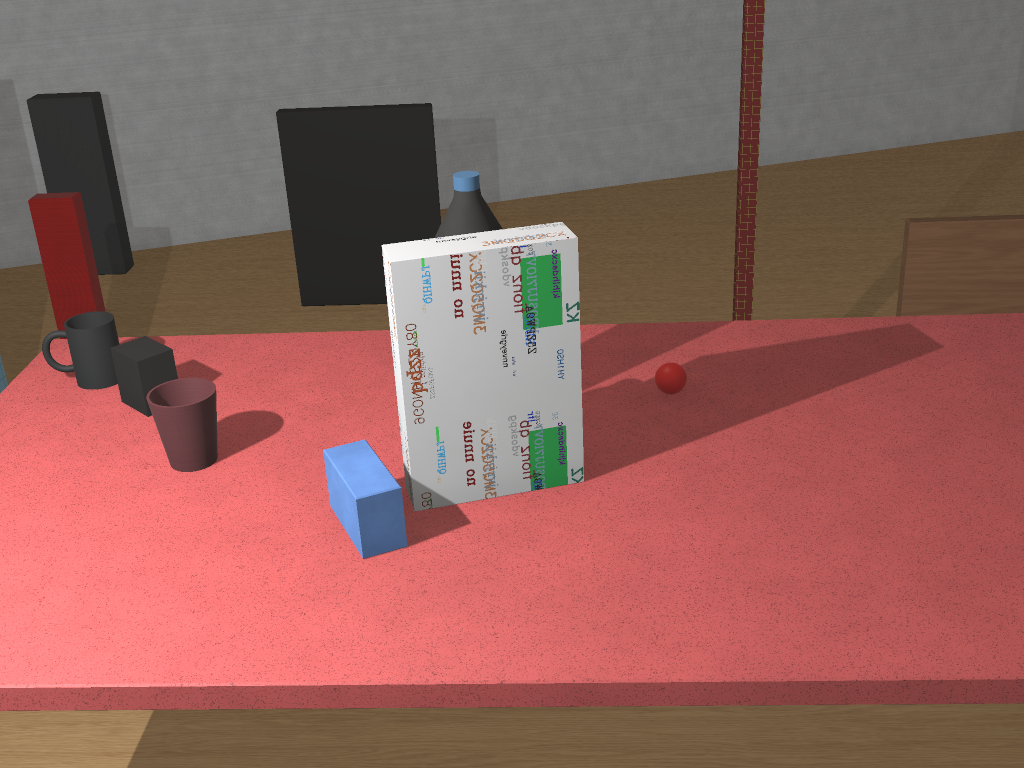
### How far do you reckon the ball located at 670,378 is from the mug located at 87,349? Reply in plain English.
They're about 0.78 m apart.

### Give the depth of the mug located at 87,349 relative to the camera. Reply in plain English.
Maybe 1.60 m.

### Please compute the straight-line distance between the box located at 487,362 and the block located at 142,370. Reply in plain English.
Close to 0.52 m.

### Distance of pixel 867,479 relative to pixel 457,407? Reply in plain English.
Just about 0.46 m.

